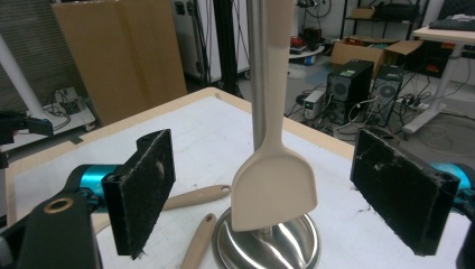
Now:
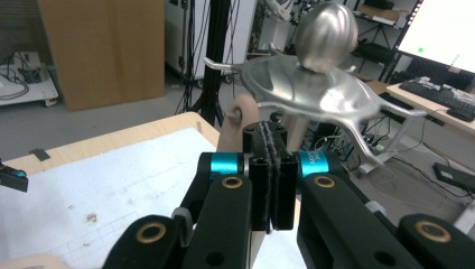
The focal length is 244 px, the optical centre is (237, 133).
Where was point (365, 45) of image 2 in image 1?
[383, 7]
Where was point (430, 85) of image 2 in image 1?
[467, 18]
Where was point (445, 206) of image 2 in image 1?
out of view
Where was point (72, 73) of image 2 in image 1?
[102, 95]
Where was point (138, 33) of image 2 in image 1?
[153, 45]
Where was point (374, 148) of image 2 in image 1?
[417, 108]
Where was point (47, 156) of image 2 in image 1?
[81, 140]
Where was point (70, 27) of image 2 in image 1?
[93, 53]
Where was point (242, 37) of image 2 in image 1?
hidden
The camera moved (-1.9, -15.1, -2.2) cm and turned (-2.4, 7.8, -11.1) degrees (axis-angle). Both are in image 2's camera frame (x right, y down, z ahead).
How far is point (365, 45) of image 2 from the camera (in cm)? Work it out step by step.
In image 1: (383, 7)
Lens distortion: small
Without the rotation = (383, 7) rotated by (2.4, -7.8, 11.1) degrees = (364, 30)
Shift in y = 30 − 45 = -15 px
Pixels from centre = 30 − 133 = -103 px
Depth = (focal length × move down − pixels from centre × move ahead) / shift = (244 × (-15.1) − (-103) × (-2.2)) / (-15) = (-3684.4 − 226.6) / (-15) = -3911 / (-15) = 260.7 cm
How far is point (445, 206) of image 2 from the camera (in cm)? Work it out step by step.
In image 1: out of view, so can't triangulate
Depth ≈ 157.5 cm
